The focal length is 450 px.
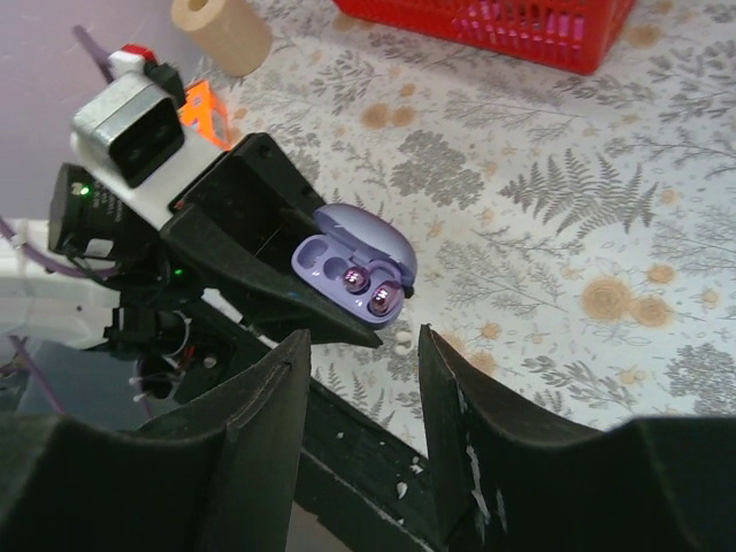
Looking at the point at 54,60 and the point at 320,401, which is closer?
the point at 320,401

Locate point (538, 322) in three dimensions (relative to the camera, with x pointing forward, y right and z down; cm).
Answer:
(47.1, 17.8, 4.3)

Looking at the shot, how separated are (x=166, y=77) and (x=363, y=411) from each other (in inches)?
15.92

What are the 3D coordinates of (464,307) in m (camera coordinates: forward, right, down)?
(0.505, 0.107, 0.030)

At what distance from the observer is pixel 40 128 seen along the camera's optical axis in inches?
26.40

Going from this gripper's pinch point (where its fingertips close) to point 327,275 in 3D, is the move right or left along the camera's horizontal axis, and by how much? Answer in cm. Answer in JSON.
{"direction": "left", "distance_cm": 2.0}

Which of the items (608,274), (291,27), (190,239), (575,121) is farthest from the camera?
(291,27)

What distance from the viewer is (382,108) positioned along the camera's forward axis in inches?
23.87

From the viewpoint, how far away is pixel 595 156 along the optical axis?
0.487 m

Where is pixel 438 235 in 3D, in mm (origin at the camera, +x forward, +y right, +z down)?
(536, 83, -54)

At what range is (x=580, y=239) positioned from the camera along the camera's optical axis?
47.4 cm

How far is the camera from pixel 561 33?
0.459m

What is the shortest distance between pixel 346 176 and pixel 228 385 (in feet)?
1.748

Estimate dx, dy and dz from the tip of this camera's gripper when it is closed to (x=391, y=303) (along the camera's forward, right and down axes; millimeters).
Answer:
(77, 13, -8)

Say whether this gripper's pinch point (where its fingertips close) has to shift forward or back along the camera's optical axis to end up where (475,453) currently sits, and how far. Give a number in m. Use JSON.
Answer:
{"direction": "back", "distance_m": 0.079}

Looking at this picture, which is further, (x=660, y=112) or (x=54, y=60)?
(x=54, y=60)

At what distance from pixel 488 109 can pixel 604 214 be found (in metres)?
0.188

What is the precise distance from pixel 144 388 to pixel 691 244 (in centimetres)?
70.1

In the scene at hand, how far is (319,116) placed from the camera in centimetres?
64.5

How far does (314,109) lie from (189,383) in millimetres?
424

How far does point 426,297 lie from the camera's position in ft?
1.720

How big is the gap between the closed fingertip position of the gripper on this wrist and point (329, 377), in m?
0.413

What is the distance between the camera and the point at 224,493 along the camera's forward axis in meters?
0.062

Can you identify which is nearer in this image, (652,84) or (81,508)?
(81,508)

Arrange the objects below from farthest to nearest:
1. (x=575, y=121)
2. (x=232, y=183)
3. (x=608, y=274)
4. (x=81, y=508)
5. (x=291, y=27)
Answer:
(x=291, y=27)
(x=575, y=121)
(x=608, y=274)
(x=232, y=183)
(x=81, y=508)

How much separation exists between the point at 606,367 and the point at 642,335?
46 mm

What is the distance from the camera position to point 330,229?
0.233 m
